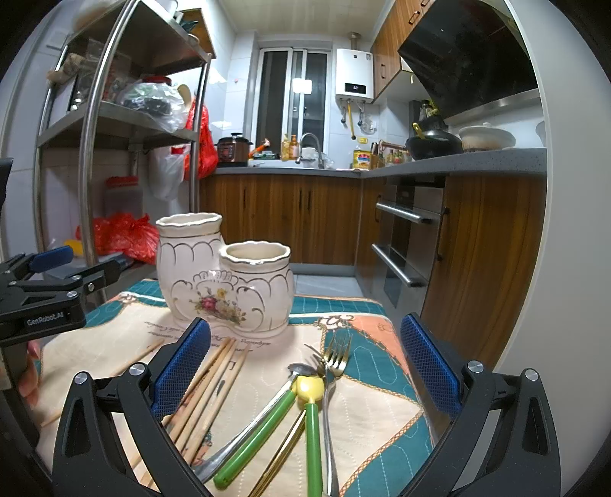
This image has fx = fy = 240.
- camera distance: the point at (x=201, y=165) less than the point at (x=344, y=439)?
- Nope.
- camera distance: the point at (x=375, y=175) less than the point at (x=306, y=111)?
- Yep.
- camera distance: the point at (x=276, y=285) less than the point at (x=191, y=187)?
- Yep.
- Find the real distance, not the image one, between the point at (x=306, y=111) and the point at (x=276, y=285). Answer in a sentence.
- The actual distance between the point at (x=306, y=111) and the point at (x=276, y=285) is close to 2.328 meters.
